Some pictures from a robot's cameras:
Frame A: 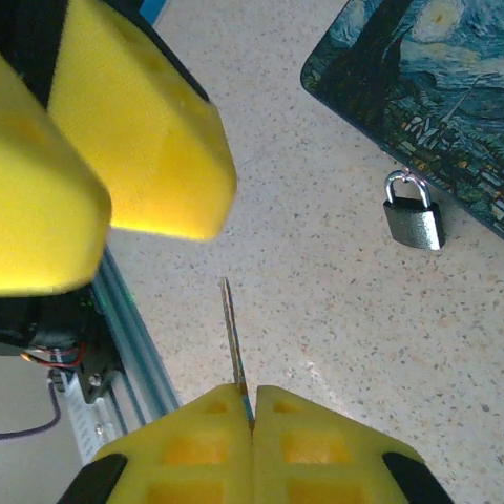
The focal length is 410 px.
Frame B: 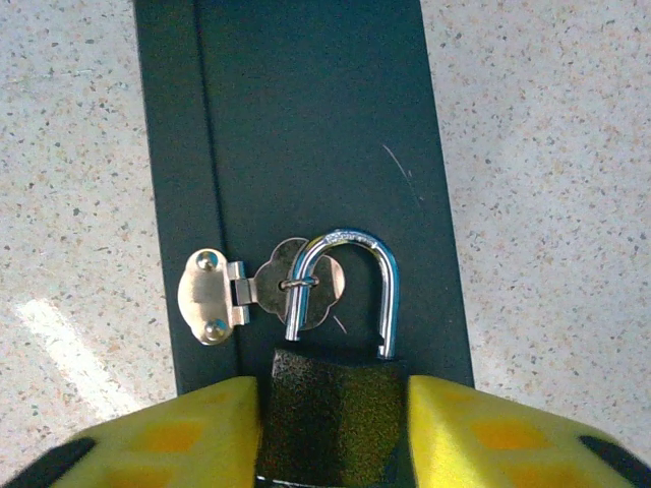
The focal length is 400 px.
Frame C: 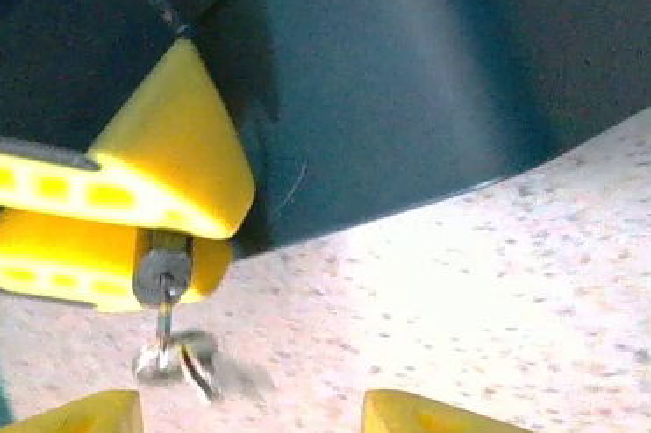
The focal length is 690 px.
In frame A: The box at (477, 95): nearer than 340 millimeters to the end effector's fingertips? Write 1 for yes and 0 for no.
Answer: 1
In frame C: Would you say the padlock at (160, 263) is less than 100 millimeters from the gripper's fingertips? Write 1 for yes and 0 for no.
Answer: 1
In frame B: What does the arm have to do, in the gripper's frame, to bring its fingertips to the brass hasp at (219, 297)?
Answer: 27 millimeters to the left, 20 millimeters up, 11 millimeters forward
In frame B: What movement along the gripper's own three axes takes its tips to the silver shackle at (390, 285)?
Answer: 14 millimeters to the right, 20 millimeters up, 17 millimeters forward
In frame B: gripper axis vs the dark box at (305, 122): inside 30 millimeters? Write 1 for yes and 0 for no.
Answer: 0
